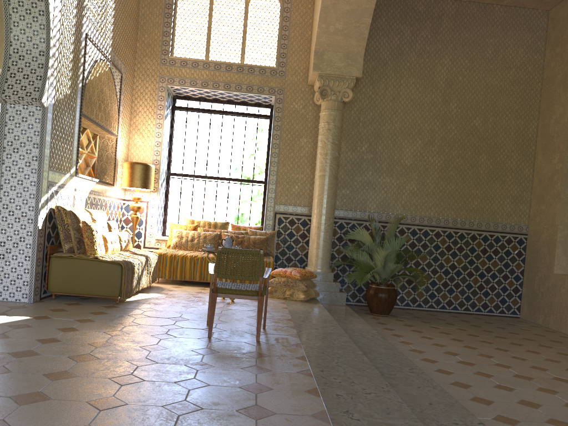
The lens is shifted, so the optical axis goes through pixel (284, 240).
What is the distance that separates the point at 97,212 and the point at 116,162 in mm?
2185

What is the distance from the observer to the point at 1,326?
6125 mm

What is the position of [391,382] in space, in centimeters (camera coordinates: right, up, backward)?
(127, -168, -580)

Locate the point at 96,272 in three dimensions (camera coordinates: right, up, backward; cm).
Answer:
(-312, -54, -820)

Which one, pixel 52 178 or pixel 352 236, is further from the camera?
pixel 352 236

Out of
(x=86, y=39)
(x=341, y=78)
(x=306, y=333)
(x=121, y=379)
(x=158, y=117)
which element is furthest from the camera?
(x=158, y=117)

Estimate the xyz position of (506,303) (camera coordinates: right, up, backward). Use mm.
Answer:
(6053, -1724, -13383)

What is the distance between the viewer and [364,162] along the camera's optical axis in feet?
42.9

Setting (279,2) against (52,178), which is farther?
(279,2)

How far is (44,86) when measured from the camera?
7603mm

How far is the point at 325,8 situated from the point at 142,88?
198 inches

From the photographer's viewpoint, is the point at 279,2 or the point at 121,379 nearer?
the point at 121,379

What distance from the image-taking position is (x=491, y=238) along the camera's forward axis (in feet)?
43.7

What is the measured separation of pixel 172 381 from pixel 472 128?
11420mm

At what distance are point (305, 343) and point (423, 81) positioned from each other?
30.2 feet

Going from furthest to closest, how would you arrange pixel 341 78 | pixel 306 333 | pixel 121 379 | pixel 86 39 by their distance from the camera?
1. pixel 341 78
2. pixel 86 39
3. pixel 306 333
4. pixel 121 379

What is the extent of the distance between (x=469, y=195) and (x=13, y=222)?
10825mm

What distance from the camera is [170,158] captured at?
1372 cm

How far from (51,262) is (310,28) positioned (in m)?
8.86

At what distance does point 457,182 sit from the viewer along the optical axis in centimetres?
1322

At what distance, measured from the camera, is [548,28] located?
1317cm

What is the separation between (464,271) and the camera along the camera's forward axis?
13.3 m

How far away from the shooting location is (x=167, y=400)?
410 centimetres
